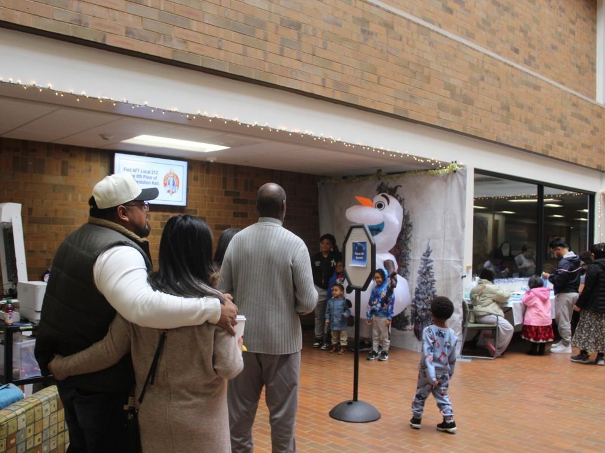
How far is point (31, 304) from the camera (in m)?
4.45
